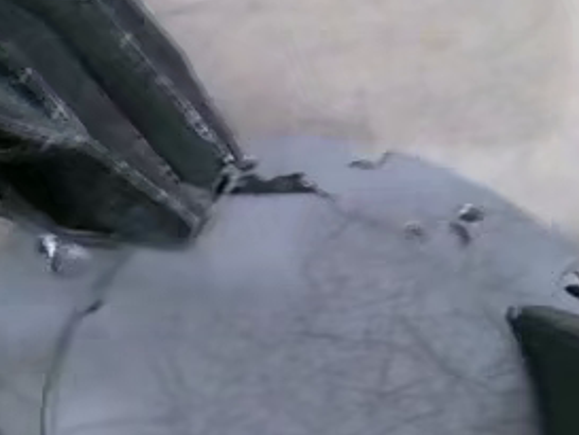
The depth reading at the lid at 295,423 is four inches.
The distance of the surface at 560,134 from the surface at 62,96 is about four inches.
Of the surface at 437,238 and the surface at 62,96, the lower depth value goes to the surface at 62,96.
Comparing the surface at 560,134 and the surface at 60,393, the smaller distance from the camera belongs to the surface at 60,393.
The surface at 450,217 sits five inches from the camera.
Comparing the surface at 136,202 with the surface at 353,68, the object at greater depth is the surface at 353,68.
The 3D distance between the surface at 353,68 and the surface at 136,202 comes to four inches.
